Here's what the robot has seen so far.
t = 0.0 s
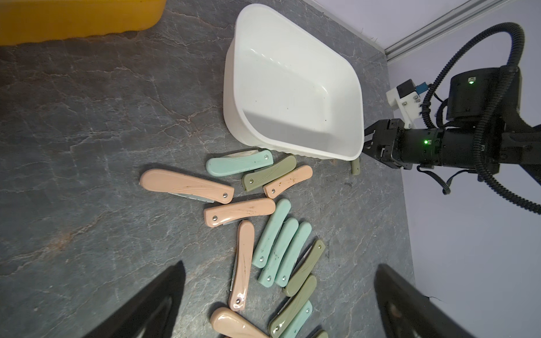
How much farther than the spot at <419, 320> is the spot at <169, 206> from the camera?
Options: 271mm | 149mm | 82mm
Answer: 149mm
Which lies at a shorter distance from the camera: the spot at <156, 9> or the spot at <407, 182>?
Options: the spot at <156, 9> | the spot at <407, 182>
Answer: the spot at <156, 9>
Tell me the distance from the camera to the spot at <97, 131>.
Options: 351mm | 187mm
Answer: 187mm
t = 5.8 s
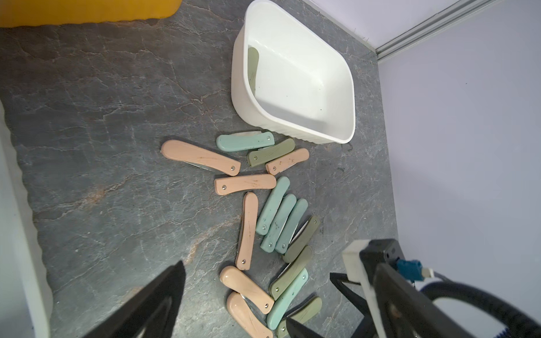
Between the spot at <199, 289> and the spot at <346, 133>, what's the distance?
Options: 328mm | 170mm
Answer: 328mm
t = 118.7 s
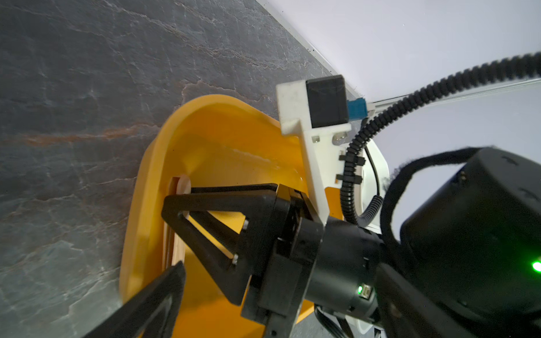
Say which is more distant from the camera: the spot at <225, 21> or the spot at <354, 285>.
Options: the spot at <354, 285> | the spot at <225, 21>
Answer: the spot at <225, 21>
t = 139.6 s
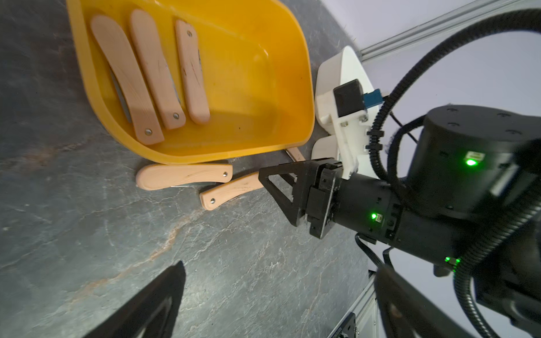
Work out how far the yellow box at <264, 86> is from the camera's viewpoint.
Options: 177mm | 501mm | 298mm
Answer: 298mm
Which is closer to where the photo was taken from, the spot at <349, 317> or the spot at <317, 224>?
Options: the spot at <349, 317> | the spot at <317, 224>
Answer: the spot at <317, 224>
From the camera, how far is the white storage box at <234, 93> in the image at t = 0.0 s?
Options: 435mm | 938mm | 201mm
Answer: 201mm
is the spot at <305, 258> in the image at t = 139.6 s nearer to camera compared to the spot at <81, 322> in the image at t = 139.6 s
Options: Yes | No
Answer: No
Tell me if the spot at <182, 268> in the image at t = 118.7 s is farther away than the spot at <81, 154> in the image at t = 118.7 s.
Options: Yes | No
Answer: No
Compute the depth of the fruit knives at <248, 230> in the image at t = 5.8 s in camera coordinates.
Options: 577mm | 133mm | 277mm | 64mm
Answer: 277mm
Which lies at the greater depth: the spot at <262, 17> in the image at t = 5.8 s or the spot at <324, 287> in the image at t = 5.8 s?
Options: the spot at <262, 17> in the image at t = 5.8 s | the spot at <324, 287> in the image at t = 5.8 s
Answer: the spot at <324, 287> in the image at t = 5.8 s
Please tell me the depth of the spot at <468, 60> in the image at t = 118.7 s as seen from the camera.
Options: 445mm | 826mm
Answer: 445mm
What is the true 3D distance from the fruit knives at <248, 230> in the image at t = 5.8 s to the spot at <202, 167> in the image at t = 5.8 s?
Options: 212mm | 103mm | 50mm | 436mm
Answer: 103mm
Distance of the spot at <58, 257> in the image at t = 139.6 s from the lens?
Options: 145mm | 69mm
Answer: 145mm
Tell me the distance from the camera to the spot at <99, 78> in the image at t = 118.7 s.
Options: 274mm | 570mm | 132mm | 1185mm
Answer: 132mm
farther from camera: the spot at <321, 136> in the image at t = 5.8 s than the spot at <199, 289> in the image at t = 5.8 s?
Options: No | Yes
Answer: Yes
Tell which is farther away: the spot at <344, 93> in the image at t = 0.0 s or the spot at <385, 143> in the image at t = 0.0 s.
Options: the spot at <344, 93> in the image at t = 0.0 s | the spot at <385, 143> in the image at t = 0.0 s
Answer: the spot at <344, 93> in the image at t = 0.0 s
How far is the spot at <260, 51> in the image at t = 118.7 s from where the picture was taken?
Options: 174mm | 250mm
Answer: 250mm
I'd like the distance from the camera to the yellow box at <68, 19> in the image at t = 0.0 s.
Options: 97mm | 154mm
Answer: 154mm
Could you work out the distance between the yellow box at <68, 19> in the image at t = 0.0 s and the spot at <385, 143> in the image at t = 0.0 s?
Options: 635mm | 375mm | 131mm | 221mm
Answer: 375mm
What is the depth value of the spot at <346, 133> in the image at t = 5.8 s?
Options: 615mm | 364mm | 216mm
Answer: 364mm
